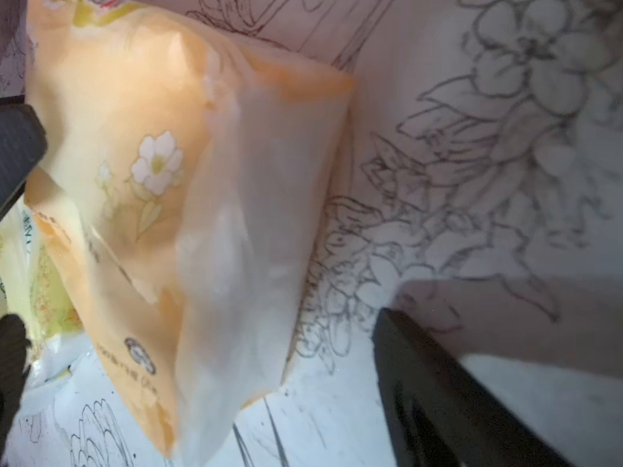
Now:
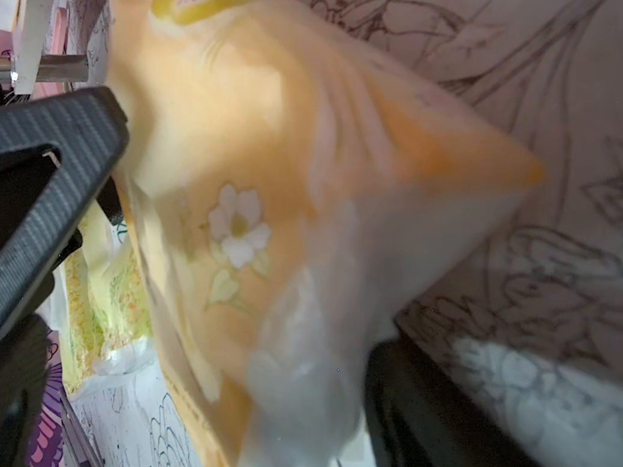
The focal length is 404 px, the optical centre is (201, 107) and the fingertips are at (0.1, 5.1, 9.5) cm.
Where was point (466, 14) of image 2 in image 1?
[294, 49]
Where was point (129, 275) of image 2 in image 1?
[39, 280]
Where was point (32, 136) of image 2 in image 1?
out of view
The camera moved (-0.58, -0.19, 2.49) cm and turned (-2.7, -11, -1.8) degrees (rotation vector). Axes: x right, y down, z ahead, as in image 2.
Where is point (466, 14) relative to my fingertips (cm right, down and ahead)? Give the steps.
Same point in image 1: (294, 49)
Lens distortion: small
Corrected for the turn = (294, 49) rotated by (2.7, 11, 1.8) degrees = (384, 29)
Disparity in x = 384 - 466 = -82 px
Pixels from centre = 384 - 201 = 183 px
Depth = (focal length * move right - pixels from centre * move ahead) / disparity = (404 * (-0.58) - 183 * 2.49) / (-82) = (-234.32 - 455.67) / (-82) = -689.99 / (-82) = 8.4 cm
Right of the camera = (x - centre x) * depth / focal length = (466 - 201) * 8.4 / 404 = 5.5 cm
Down from the camera = (y - centre y) * depth / focal length = (14 - 107) * 8.4 / 404 = -1.9 cm
Offset = (right, down, depth) - fingertips = (5.5, -1.9, 8.4) - (0.1, 5.1, 9.5) = (5.4, -7.0, -1.1) cm
Between the fingers? no
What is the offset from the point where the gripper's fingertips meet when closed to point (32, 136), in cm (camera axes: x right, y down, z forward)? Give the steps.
Same point in image 1: out of view, so can't triangulate
Estimated depth ~ 8.4 cm
Right of the camera = (x - centre x) * depth / focal length = (32 - 201) * 8.4 / 404 = -3.5 cm
Down from the camera = (y - centre y) * depth / focal length = (136 - 107) * 8.4 / 404 = 0.6 cm
Offset = (right, down, depth) - fingertips = (-3.5, 0.6, 8.4) - (0.1, 5.1, 9.5) = (-3.6, -4.5, -1.1) cm
Between the fingers? no
